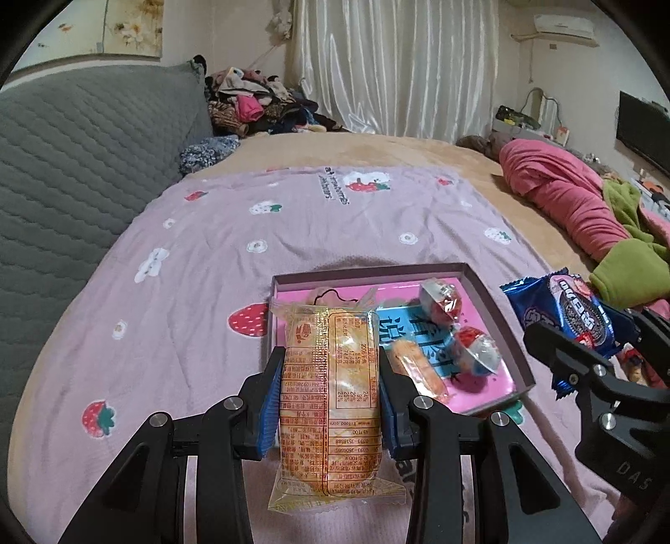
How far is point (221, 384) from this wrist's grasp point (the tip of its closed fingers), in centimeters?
19.4

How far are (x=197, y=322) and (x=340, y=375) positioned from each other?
292 millimetres

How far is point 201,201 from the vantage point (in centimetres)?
57.5

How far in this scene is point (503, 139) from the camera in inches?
41.89

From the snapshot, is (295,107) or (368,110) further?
(368,110)

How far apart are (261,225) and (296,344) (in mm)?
425

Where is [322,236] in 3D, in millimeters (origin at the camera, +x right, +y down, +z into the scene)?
(-15, -89, 455)

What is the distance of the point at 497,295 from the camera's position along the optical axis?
362 mm

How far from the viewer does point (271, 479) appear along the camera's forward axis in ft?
0.621

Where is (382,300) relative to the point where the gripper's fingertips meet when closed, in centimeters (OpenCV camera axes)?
(7.2, -1.6, 22.6)

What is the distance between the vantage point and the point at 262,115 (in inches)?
52.65

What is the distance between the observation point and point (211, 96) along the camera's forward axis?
3.912 feet

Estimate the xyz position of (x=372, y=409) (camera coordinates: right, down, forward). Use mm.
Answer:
(16, 46, 89)

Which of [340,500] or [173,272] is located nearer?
[340,500]

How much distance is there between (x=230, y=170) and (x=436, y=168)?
74.6cm

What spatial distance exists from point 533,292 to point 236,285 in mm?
364

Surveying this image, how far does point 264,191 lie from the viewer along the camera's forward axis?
1.987ft

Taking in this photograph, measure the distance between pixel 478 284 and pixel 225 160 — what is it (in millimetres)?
1047

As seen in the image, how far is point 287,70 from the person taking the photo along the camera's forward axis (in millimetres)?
1718

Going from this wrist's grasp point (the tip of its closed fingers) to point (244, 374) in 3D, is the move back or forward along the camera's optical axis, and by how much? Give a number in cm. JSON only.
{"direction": "forward", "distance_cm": 14.3}

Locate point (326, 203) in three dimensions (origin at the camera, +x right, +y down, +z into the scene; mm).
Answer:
(-10, -185, 555)

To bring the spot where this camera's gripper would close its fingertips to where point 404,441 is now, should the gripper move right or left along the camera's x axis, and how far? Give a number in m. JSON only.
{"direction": "right", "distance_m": 0.022}

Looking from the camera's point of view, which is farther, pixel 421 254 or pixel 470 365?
pixel 421 254

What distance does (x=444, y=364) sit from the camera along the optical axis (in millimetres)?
283

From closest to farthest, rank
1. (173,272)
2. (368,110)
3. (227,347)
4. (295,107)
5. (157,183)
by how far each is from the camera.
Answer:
1. (227,347)
2. (173,272)
3. (157,183)
4. (295,107)
5. (368,110)

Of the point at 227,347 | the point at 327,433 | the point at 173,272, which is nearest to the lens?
the point at 327,433

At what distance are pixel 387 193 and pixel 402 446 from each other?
619mm
